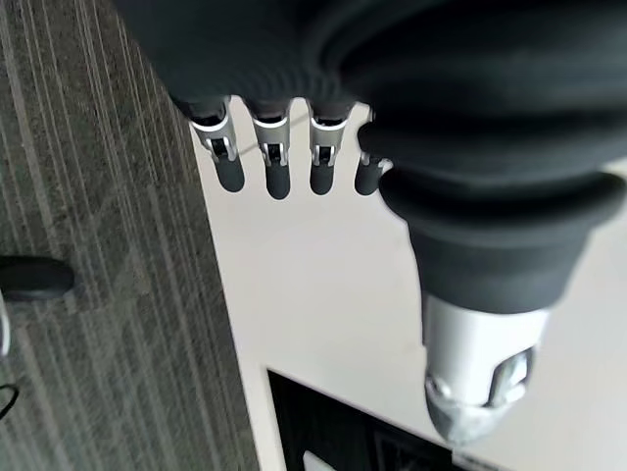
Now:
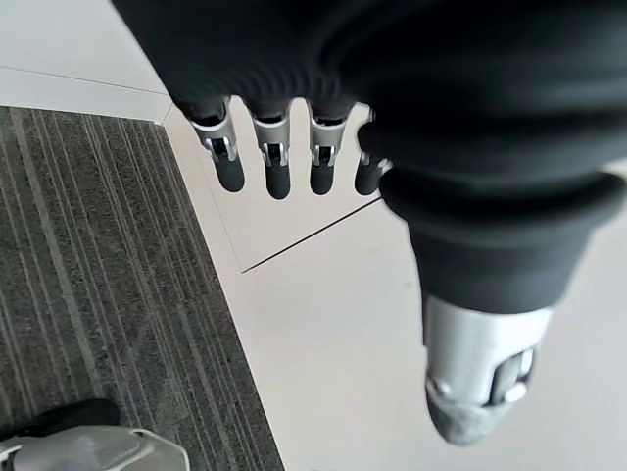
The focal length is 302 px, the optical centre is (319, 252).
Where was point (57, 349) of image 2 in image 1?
[13, 198]
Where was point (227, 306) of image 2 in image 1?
[204, 201]
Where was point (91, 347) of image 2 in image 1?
[50, 204]
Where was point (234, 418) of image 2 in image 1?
[195, 306]
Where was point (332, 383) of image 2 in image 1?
[290, 287]
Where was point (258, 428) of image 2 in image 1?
[218, 321]
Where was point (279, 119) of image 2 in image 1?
on the gripper
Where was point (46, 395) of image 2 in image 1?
[1, 239]
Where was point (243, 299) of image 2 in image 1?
[219, 194]
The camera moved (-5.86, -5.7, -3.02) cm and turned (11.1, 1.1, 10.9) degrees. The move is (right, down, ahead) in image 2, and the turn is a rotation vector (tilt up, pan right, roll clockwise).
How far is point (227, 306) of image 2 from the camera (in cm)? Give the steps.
Match in image 1: (204, 201)
Lens distortion: small
Without the rotation = (204, 201) rotated by (-11.1, -1.1, -10.9) degrees = (196, 283)
Disparity in x = 196 - 227 = -31 px
Pixels from centre = 196 - 319 = -123 px
Depth = (focal length * move right - pixels from centre * move ahead) / disparity = (302 * (-5.86) - (-123) * (-3.02)) / (-31) = (-1769.72 - 371.46) / (-31) = -2141.18 / (-31) = 69.1 cm
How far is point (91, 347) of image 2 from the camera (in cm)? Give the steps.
Match in image 1: (50, 204)
Lens distortion: small
Without the rotation = (50, 204) rotated by (-11.1, -1.1, -10.9) degrees = (39, 316)
Disparity in x = 39 - 91 = -52 px
Pixels from centre = 39 - 319 = -280 px
Depth = (focal length * move right - pixels from centre * move ahead) / disparity = (302 * (-5.86) - (-280) * (-3.02)) / (-52) = (-1769.72 - 845.6) / (-52) = -2615.32 / (-52) = 50.3 cm
